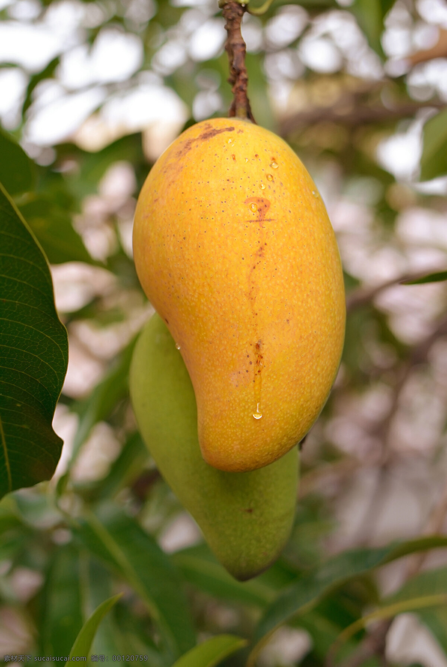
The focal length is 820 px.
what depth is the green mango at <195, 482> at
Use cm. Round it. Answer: 31cm.
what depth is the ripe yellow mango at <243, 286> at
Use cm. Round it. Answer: 27cm.
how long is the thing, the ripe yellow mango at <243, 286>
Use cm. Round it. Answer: It measures roughly 12cm.
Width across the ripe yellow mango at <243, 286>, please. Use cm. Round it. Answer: Looks like 6cm.
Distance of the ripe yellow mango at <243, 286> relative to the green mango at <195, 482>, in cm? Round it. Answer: roughly 9cm
